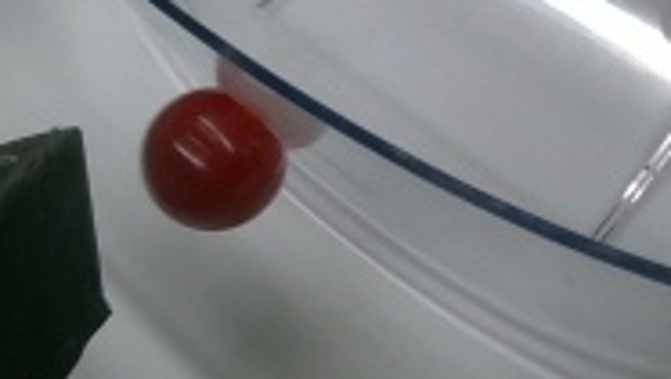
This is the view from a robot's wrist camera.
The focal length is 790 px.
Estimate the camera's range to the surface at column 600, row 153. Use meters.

0.126

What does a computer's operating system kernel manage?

Hardware, memory and processes

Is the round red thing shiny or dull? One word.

Shiny

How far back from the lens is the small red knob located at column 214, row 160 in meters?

0.099

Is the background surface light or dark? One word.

Light

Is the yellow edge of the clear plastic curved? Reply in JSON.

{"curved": true, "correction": "the edge is dark blue, not yellow"}

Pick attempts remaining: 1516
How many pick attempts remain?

1516 attempts

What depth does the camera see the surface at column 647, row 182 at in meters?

0.122

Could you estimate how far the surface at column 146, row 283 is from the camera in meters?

0.130

